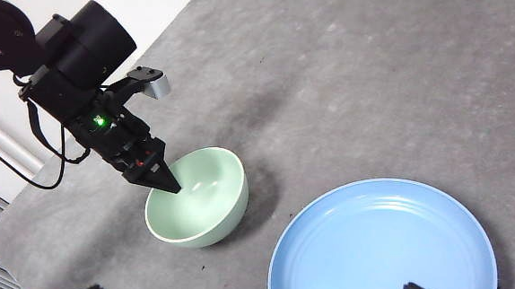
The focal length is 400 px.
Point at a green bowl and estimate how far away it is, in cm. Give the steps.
Pixel: (196, 216)
Edges: (167, 242), (235, 155)
Size in pixels = √((235 - 167)² + (242 - 155)²) = 110 px
True size ≈ 13.2 cm
Depth = focal length × true size / size in pixels = 400 × 13.2 / 110 = 48.0 cm
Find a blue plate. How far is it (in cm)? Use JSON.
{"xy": [374, 236], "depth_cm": 40.2}
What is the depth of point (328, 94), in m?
0.552
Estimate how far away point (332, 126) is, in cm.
51.5
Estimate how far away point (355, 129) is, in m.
0.496
